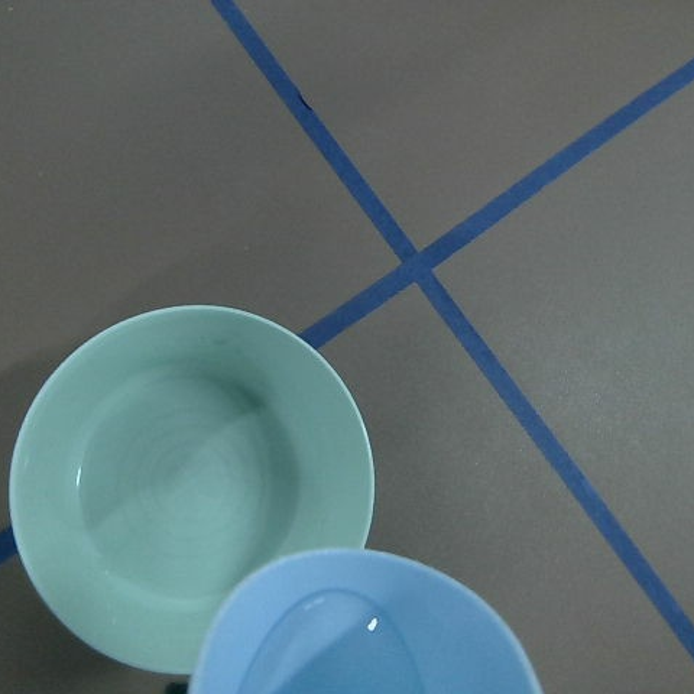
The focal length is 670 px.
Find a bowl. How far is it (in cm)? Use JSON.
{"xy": [193, 448], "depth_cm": 26.2}
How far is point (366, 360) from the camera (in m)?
0.291
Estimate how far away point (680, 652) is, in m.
0.293
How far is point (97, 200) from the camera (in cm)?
28.2
